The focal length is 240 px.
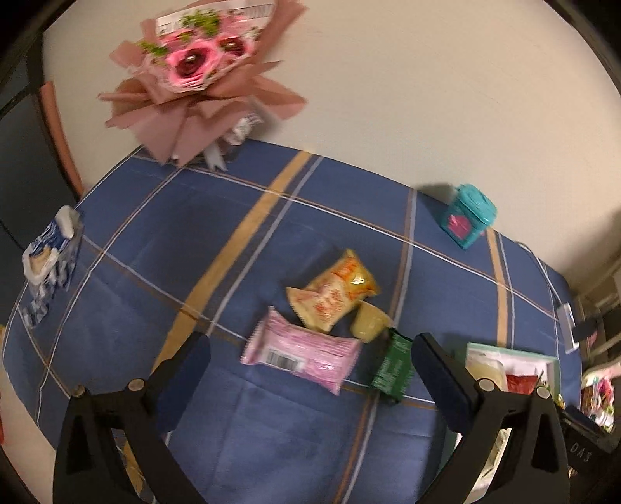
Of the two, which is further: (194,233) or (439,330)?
(194,233)

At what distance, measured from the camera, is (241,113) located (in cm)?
24.3

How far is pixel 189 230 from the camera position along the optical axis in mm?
313

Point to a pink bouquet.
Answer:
[198, 73]

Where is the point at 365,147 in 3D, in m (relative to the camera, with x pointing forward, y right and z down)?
(0.410, 0.108, -0.229)

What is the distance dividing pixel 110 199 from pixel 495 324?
72.2cm

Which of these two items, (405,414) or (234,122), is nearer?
(405,414)

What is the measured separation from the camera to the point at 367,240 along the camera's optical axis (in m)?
0.344

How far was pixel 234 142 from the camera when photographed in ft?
1.026

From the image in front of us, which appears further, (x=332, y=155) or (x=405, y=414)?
(x=332, y=155)

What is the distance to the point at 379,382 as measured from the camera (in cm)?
21.4

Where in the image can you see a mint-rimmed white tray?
[553,366]

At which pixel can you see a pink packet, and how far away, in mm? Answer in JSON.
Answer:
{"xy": [303, 355], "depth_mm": 213}

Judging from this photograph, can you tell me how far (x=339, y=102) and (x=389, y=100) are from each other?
9.1 cm

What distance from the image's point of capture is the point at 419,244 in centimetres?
35.5

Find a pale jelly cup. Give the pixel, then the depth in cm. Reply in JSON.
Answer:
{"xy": [369, 321], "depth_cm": 24.6}

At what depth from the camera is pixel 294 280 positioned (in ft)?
0.963

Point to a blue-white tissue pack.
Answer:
[51, 264]

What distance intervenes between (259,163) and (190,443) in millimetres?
451

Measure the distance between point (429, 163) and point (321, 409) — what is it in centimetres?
44.3

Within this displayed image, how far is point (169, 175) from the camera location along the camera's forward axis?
14.78 inches

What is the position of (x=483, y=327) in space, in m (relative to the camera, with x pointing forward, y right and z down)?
(0.288, 0.268, 0.094)

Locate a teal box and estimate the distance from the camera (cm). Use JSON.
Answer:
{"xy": [468, 215], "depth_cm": 32.5}
